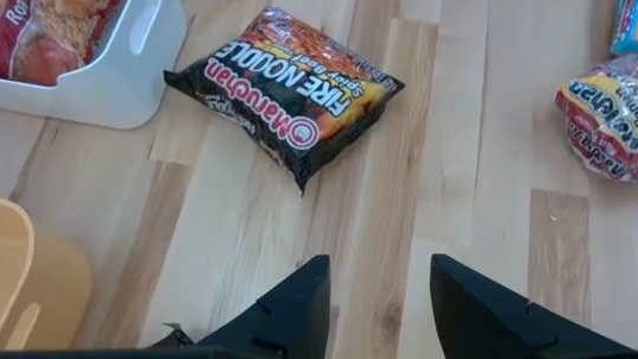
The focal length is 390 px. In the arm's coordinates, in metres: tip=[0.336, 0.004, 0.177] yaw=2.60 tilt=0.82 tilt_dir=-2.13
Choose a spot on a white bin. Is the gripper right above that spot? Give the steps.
White bin: pixel (107, 94)
Spot straight below the gripper: (357, 347)
Error right in the picture ≈ -0.169 m
Error up in the picture ≈ 0.151 m
Picture right, in the arm's axes = (cos(yaw), sin(yaw)) = (cos(2.60), sin(2.60)) = (-0.857, 0.516)
Picture up, in the arm's axes = (-sin(yaw), cos(yaw)) = (-0.516, -0.857)
Move = error right × picture right + error up × picture up = -0.169 × (-0.857, 0.516) + 0.151 × (-0.516, -0.857) = (0.067, -0.217) m
Goal = tip + move = (0.336, 0.004) + (0.067, -0.217) = (0.403, -0.213) m
Length of the move = √(0.067² + (-0.217)²) = 0.227 m
Lined up (within 0.02 m)? 0.227 ≥ 0.02, so no
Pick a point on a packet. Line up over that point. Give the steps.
Packet: pixel (305, 94)
Spot straight below the gripper: (357, 347)
Error right in the picture ≈ -0.036 m
Error up in the picture ≈ 0.158 m
Picture right, in the arm's axes = (cos(yaw), sin(yaw)) = (cos(2.60), sin(2.60)) = (-0.857, 0.516)
Picture up, in the arm's axes = (-sin(yaw), cos(yaw)) = (-0.516, -0.857)
Move = error right × picture right + error up × picture up = -0.036 × (-0.857, 0.516) + 0.158 × (-0.516, -0.857) = (-0.051, -0.154) m
Goal = tip + move = (0.336, 0.004) + (-0.051, -0.154) = (0.285, -0.150) m
Length of the move = √((-0.051)² + (-0.154)²) = 0.162 m
Lined up already (within 0.02 m)? 0.162 ≥ 0.02, so no
